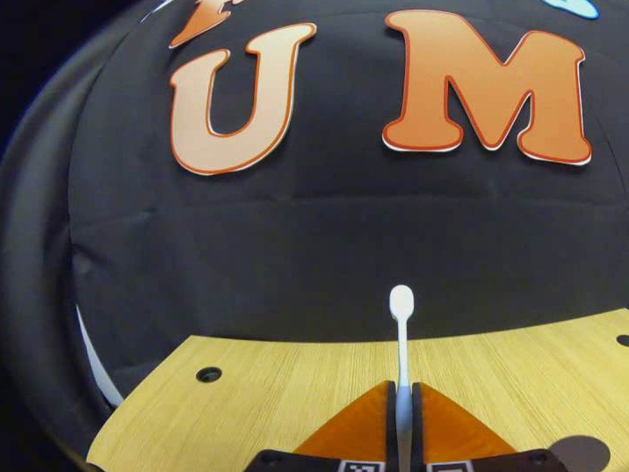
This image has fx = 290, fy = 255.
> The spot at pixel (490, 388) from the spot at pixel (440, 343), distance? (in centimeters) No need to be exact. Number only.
17
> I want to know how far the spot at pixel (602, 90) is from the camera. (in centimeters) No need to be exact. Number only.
25
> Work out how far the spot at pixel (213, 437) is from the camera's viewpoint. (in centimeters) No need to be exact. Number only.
31
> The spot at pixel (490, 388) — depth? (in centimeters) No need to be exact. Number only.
32
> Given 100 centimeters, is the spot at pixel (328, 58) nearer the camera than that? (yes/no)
yes
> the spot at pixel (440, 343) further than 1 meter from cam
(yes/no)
no
